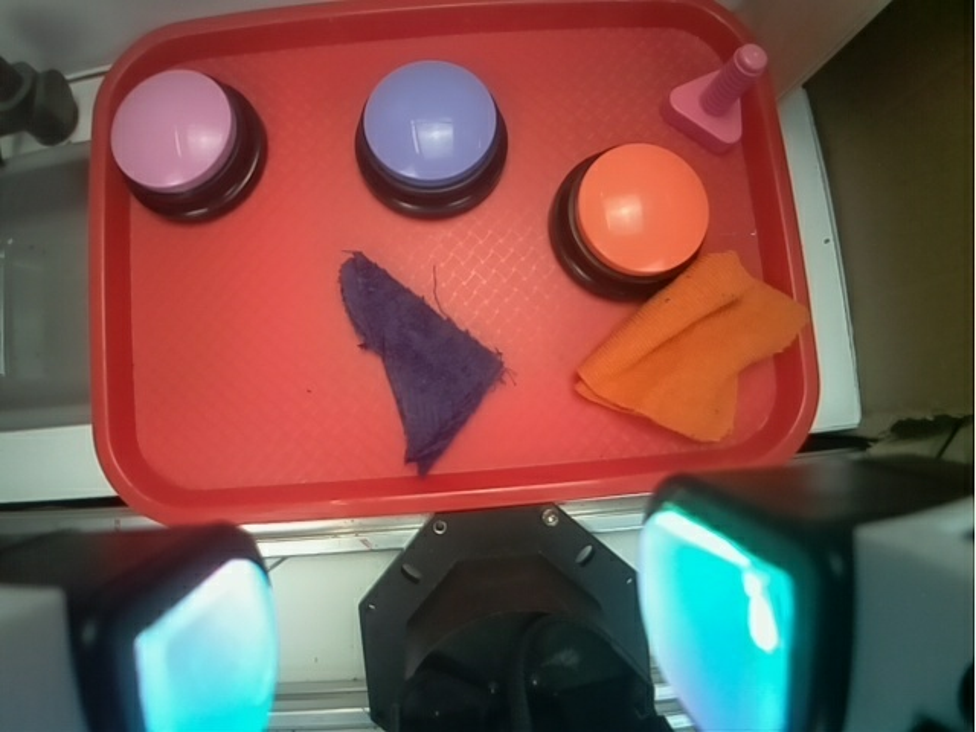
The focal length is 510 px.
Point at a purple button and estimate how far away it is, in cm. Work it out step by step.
Location: (429, 118)
Endpoints: (385, 167), (476, 77)
Span in the image = √((476 - 385)² + (167 - 77)²) = 128 px
Physical span ≈ 7.2 cm
Depth = focal length × physical span / span in the image = 510 × 7.2 / 128 = 28.7 cm
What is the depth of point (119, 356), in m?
0.286
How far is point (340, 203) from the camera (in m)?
0.299
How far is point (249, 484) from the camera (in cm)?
28.6
